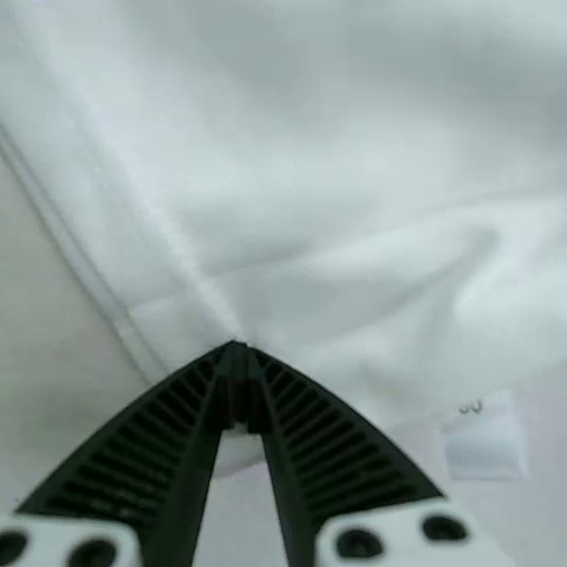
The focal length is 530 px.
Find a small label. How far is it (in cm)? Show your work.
Position in the image: (480, 432)
Opposite edges: (442, 444), (525, 433)
Size in pixels = √((525 − 442)² + (444 − 433)²) = 84 px
Actual size ≈ 1.9 cm
Distance from the camera = focal length × actual size / size in pixels = 530 × 1.9 / 84 = 12.0 cm
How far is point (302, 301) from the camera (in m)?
0.13
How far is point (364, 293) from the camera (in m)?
0.12
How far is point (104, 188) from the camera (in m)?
0.11
